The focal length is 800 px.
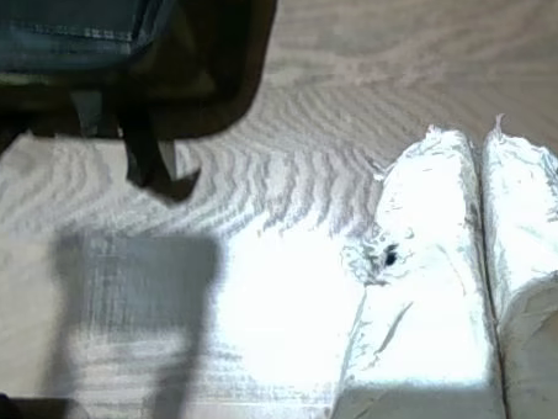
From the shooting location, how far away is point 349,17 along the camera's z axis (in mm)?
707

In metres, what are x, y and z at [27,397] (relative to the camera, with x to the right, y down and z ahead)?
(-0.200, 0.153, 0.694)

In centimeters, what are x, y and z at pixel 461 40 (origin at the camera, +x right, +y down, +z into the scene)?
(16.0, -14.7, 68.5)

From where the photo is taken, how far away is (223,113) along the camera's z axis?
70.8cm

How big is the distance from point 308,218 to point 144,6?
0.216 m

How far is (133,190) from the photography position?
0.709 m

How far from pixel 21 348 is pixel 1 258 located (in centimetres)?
7.8

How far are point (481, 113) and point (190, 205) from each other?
259 millimetres

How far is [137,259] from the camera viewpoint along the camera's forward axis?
697 mm

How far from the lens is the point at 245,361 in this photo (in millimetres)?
667

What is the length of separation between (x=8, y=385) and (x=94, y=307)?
0.092 m

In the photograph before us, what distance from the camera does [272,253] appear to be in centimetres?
67.9

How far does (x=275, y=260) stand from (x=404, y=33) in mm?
227

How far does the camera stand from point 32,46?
1.907 ft

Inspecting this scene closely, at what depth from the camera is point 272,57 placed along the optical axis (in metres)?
0.711

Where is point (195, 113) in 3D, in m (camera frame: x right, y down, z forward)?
(-0.068, -0.082, 0.712)

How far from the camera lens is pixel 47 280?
70.8cm

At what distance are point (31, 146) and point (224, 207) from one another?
17.9cm
